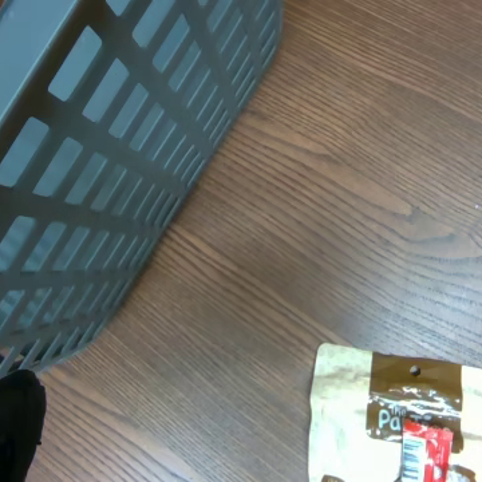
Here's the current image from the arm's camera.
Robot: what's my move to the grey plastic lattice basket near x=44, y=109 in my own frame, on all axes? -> Left by 7.4 centimeters / up by 4.9 centimeters / forward by 7.7 centimeters
